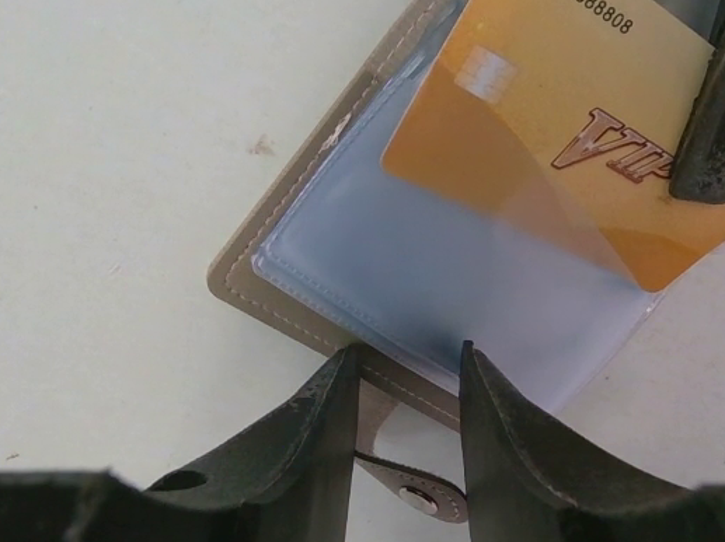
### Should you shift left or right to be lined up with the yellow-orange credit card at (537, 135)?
right

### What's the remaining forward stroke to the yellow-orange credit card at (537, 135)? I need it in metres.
0.02 m

